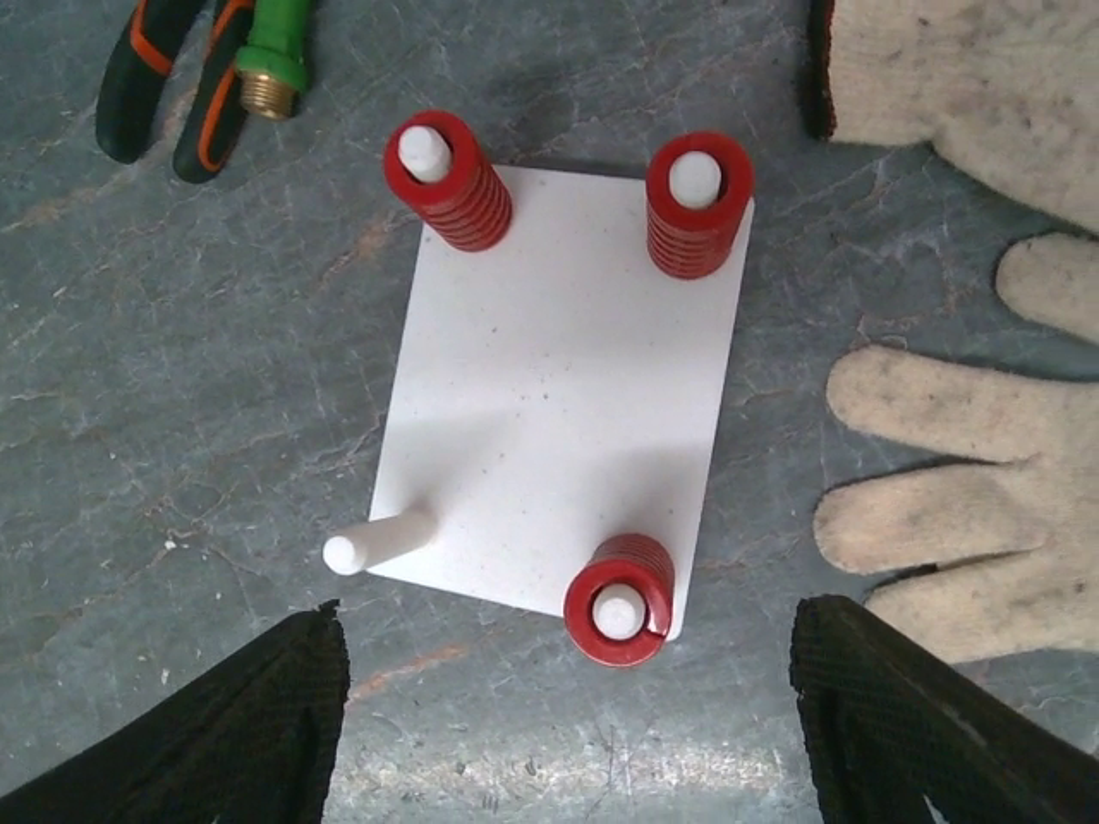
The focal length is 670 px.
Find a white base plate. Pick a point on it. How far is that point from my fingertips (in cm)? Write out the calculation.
Where the fingertips would meet: pixel (551, 639), depth ≈ 9.6 cm
White base plate: pixel (552, 428), depth ≈ 24.3 cm
Forward = object depth - fingertip depth = 24.3 - 9.6 = 14.7 cm
Right of the fingertips ≈ 0.2 cm
Down from the fingertips ≈ -2.6 cm
Total distance = sqrt(forward^2 + right^2 + down^2) = sqrt(14.7^2 + 0.2^2 + (-2.6)^2) = 14.9 cm
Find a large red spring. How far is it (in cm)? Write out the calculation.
Pixel: (467, 206)
Opposite edges: (419, 214), (482, 151)
Size in the image = sqrt((482 - 419)^2 + (214 - 151)^2) = 89 px
True size ≈ 2.7 cm
Depth = focal length * true size / size in the image = 670 * 2.7 / 89 = 20.3 cm
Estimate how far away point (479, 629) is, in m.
0.255
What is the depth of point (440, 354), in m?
0.251
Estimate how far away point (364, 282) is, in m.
0.272
